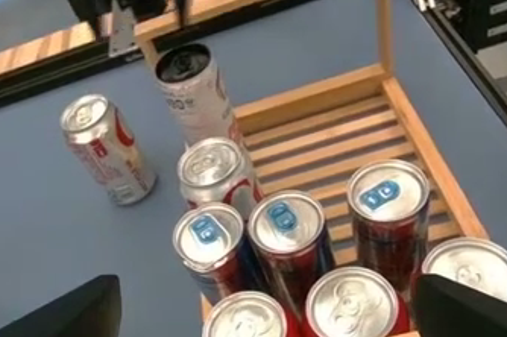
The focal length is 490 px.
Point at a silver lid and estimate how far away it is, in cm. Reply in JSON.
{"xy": [354, 302], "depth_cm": 29.5}
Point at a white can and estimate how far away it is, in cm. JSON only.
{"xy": [188, 75], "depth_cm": 43.5}
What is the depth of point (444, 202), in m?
0.459
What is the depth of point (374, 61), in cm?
64.5
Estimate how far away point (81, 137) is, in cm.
53.5
